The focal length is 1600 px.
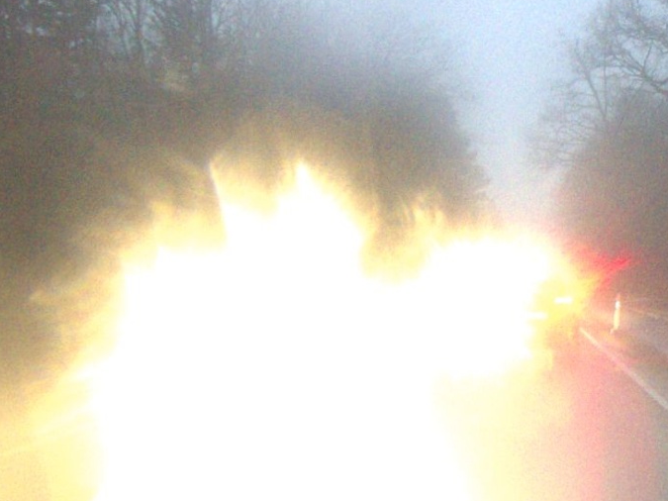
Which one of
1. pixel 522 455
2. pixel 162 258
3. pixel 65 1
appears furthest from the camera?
pixel 162 258

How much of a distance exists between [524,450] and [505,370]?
1.40 m

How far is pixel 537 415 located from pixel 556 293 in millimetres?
2103

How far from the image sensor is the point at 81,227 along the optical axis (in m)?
38.9

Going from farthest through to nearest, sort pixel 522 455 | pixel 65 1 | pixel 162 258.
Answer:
pixel 162 258 > pixel 65 1 > pixel 522 455

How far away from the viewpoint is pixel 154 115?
49820 millimetres

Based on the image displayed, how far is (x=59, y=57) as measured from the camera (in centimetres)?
3879

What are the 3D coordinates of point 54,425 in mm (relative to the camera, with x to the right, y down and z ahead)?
(-3149, 1907, 18871)

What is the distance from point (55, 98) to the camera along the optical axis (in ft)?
129

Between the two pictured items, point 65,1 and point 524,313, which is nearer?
point 524,313

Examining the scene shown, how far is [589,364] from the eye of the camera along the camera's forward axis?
92.7ft

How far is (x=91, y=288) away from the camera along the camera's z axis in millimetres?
38728

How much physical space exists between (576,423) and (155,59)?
24.6 metres

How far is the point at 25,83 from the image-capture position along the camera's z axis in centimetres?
3880

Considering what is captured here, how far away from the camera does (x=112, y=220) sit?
49.4 metres

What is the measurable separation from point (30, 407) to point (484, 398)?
32.0 feet

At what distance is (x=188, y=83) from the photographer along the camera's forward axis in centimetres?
4929

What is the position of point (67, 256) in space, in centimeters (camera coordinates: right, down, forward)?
(-615, 15, 3868)

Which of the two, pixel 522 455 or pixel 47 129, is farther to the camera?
pixel 47 129

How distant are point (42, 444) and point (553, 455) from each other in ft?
44.7

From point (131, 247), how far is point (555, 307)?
23.3 metres

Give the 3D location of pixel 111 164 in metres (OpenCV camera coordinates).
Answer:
(-6.62, -2.46, 49.84)
